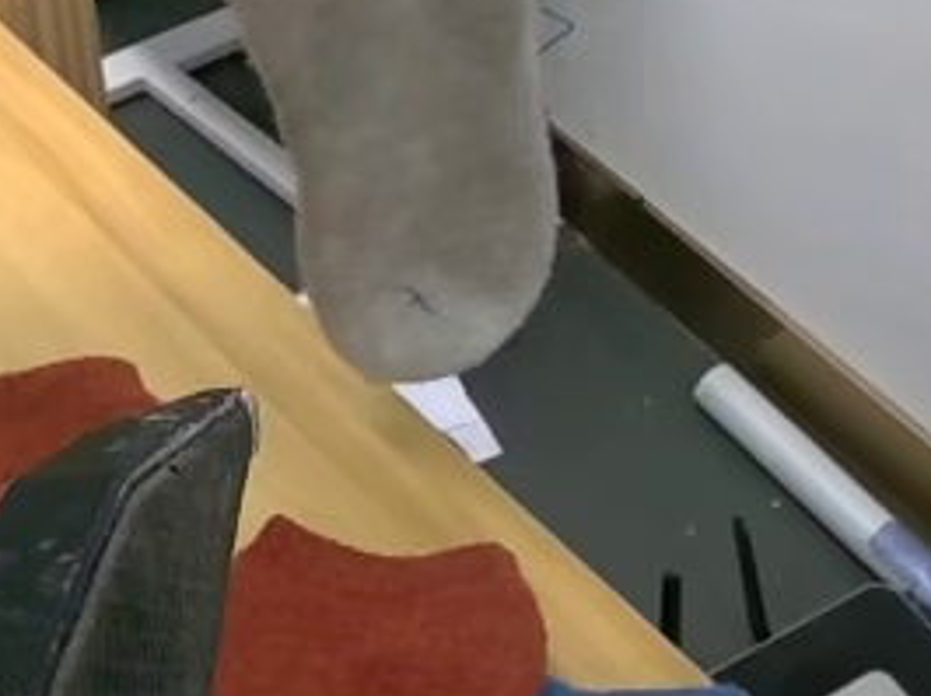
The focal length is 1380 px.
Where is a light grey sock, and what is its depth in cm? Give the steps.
Position in the image: (386, 5)
Opposite edges: (278, 114), (532, 63)
Apparent size = sqrt((532 - 278)**2 + (114 - 63)**2) = 259 px
True size ~ 6.5 cm
Distance from the camera = focal length * true size / apparent size = 1380 * 6.5 / 259 = 34.6 cm
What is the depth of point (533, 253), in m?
0.385
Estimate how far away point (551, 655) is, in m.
0.355
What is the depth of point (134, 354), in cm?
41.9
